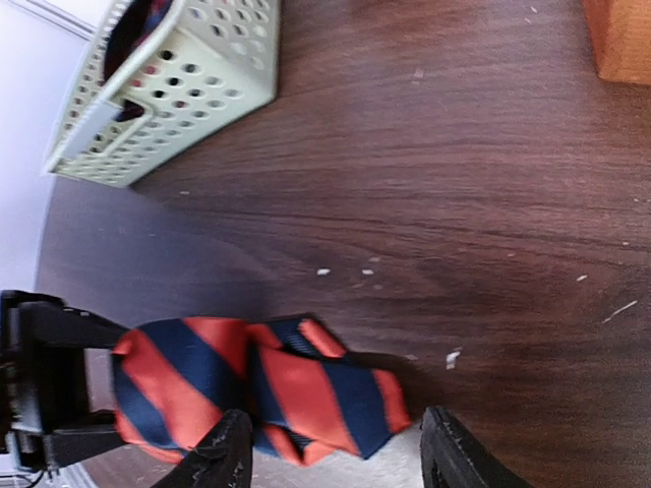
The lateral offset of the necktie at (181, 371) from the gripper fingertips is 6.2 centimeters to the left.
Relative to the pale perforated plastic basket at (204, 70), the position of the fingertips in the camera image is lower.
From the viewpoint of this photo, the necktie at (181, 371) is 12.5 centimeters away.
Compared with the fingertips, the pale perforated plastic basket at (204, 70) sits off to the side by 6.6 centimeters to the left.
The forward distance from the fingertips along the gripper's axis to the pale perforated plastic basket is 11.4 centimeters.
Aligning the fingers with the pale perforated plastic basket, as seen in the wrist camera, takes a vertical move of 10.6 centimeters up.
